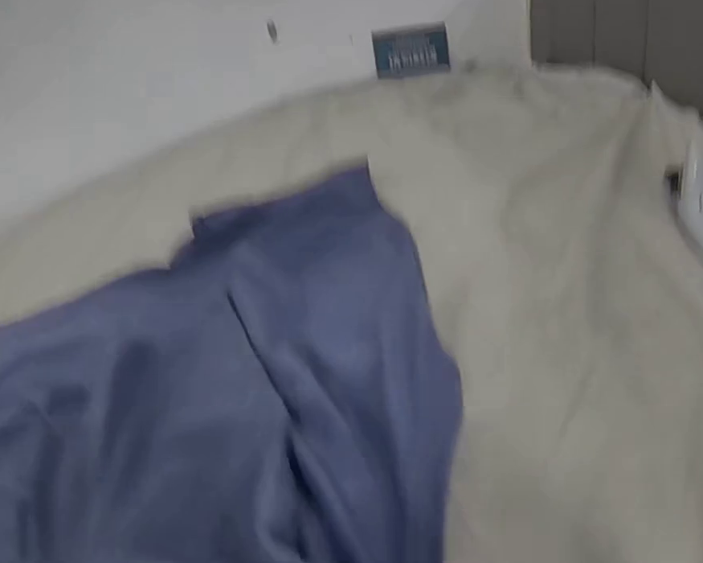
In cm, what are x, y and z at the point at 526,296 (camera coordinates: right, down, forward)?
(11.6, 0.7, 29.2)

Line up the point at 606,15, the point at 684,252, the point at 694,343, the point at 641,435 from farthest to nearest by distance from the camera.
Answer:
1. the point at 606,15
2. the point at 684,252
3. the point at 694,343
4. the point at 641,435

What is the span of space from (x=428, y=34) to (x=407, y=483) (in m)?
1.122

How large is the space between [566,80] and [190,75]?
837mm

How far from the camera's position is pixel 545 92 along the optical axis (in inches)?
25.94

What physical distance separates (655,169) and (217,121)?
0.995 m

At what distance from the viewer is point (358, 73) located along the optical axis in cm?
109.4

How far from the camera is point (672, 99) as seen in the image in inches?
20.09

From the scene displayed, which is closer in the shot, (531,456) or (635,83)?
(531,456)

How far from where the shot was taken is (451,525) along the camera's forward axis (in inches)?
7.26

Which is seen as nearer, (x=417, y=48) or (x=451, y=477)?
(x=451, y=477)

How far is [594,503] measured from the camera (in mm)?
171

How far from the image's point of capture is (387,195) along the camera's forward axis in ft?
1.474

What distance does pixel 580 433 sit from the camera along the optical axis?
0.202 m

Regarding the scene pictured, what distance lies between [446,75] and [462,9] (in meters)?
0.256

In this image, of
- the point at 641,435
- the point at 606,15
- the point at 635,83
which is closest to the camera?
the point at 641,435

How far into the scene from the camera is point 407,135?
1.932 ft

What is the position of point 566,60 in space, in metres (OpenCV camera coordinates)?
(0.389, -0.467, 0.796)

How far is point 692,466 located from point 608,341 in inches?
3.75

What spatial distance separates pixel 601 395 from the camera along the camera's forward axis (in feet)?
0.711

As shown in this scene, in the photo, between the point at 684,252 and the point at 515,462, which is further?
the point at 684,252

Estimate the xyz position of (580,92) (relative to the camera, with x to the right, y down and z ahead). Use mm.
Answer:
(335, -320, 637)
